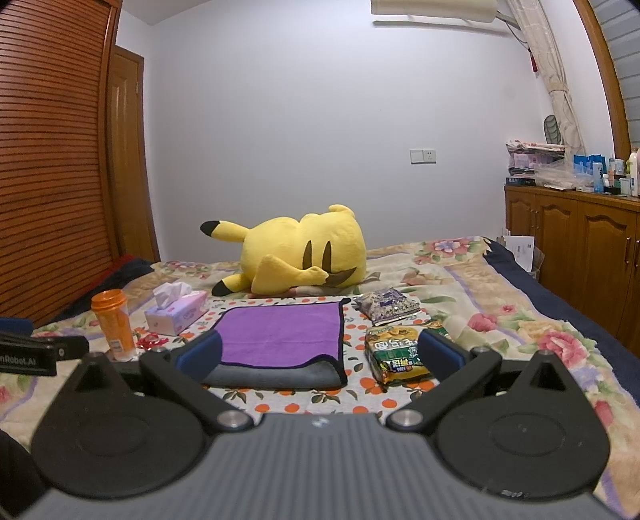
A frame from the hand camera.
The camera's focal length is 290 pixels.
Input: What's the camera depth reading for point x=90, y=316? Answer in feet. Number only.
Output: 2.2
Input: What's the distance to point x=90, y=228 from the camera position? Answer in feet. Number only.
Output: 2.9
Input: Less than 4 ft from the camera: is that where point x=153, y=196 is? Answer yes or no.
Output: No.
Input: Point x=174, y=218: how much farther than point x=347, y=39? Answer in feet. Number only.
Output: 1.4
Input: Distance from point x=90, y=316 to point x=90, y=228? Answer in feet. Number only.
Output: 1.4
Input: How far from point x=529, y=249 is point x=153, y=196? Answer in feet. Number only.
Output: 8.6
